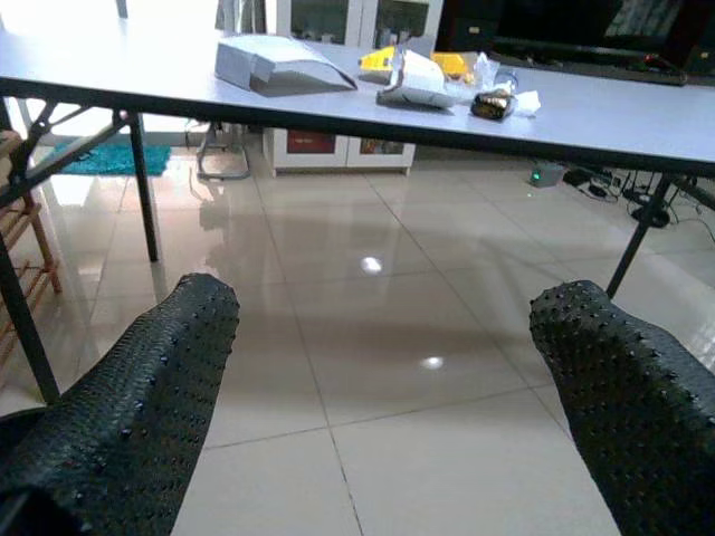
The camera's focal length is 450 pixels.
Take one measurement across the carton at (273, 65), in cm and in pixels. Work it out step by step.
True span ≈ 17.9 cm
Edges: (215, 65), (334, 65)
Apparent span = 334 − 215 = 119 px
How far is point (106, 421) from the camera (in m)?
0.059
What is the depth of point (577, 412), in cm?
8.6
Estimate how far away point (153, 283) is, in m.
1.312
